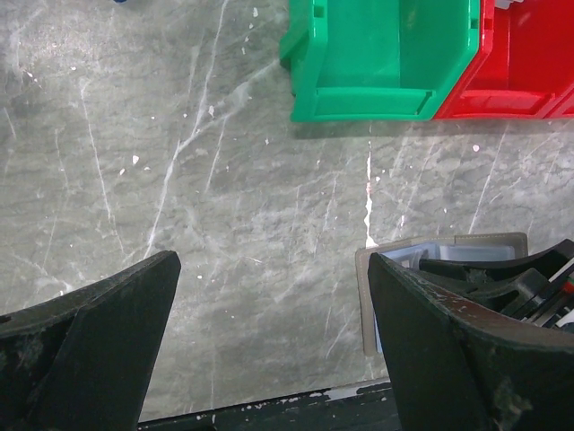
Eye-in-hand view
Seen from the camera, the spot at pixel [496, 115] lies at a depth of 0.305 m.
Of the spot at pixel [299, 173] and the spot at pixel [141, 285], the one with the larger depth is the spot at pixel [299, 173].
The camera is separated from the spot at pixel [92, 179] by 0.252 m.
